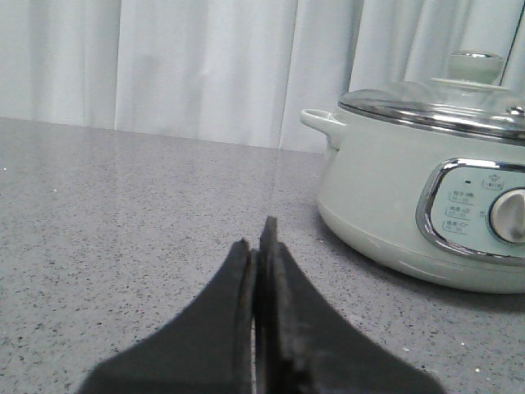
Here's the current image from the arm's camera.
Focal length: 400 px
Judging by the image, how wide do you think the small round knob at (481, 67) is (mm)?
26 millimetres.
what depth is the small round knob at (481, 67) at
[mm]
365 millimetres.
